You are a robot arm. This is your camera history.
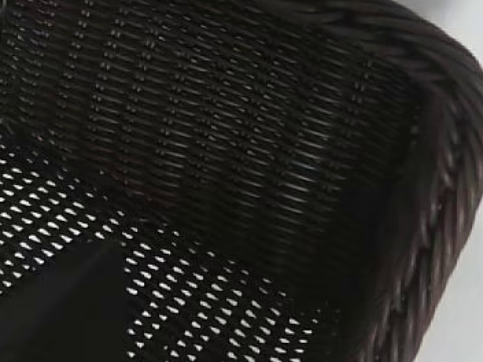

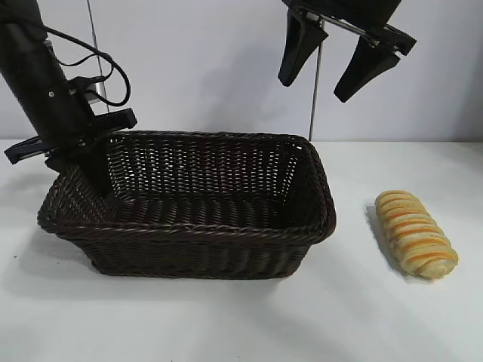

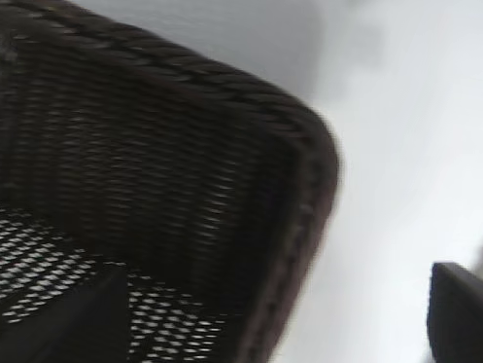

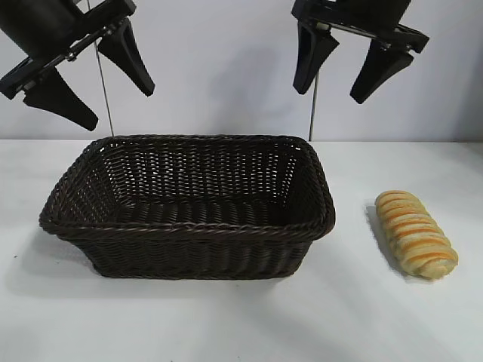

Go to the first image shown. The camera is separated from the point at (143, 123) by 34.6 cm.
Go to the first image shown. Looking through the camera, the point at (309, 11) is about 20.7 cm away.
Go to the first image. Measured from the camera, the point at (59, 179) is 36.8 cm away.
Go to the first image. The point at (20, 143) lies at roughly 37.7 cm from the camera.
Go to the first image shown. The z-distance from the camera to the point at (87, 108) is 35.6 cm.
